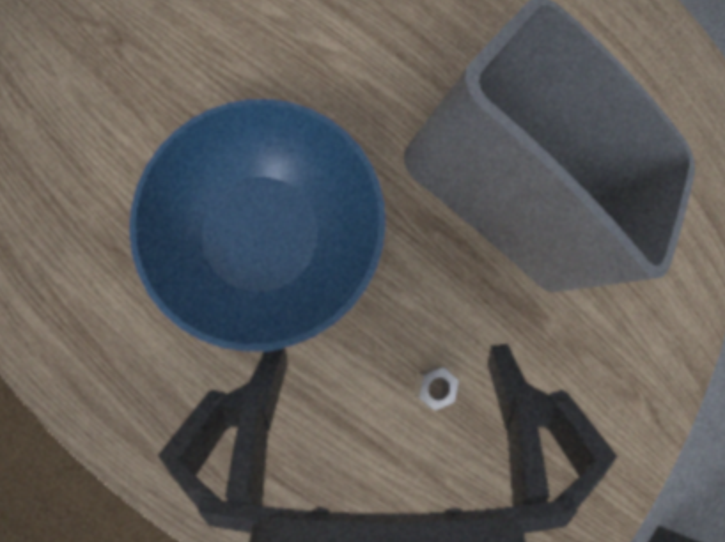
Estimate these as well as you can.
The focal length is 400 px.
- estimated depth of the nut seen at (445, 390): 19.7 cm
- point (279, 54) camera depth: 20.8 cm
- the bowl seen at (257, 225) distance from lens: 19.0 cm
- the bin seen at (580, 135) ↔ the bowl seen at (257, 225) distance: 19.8 cm
